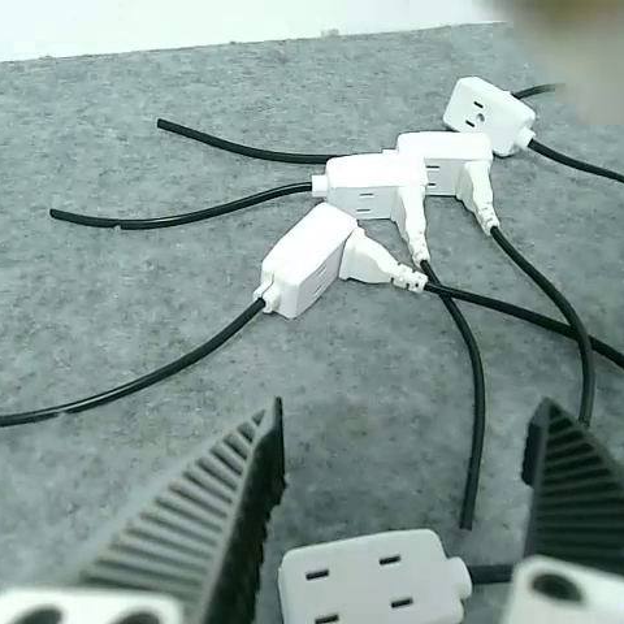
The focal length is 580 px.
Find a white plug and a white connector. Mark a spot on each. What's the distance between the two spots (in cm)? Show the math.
White plug: at (481, 107), depth: about 35.0 cm
White connector: at (394, 577), depth: about 17.0 cm
Difference in the image plane: about 21.0 cm
Depth difference = 35.0 - 17.0 = 18.0 cm
Distance = sqrt(difference in the image plane^2 + depth difference^2) = sqrt(21.0^2 + 18.0^2) = 27.7 cm
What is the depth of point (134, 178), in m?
0.313
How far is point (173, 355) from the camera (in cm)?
23.9
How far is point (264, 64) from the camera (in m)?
0.410
